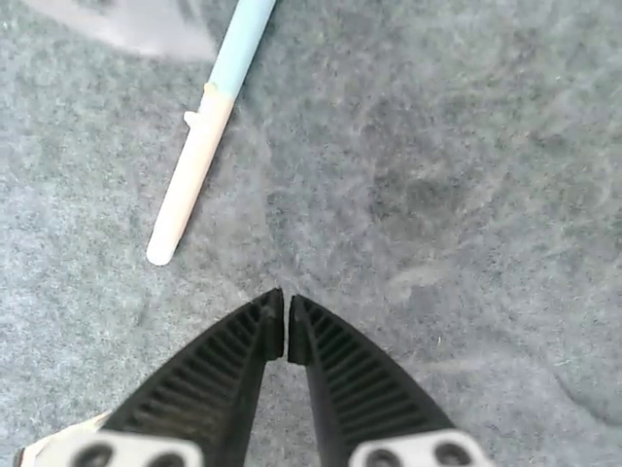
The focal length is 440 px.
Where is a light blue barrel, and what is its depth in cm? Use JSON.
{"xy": [240, 49], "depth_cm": 16.6}
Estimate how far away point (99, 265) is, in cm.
20.2
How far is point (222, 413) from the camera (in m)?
0.09
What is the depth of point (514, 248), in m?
0.18
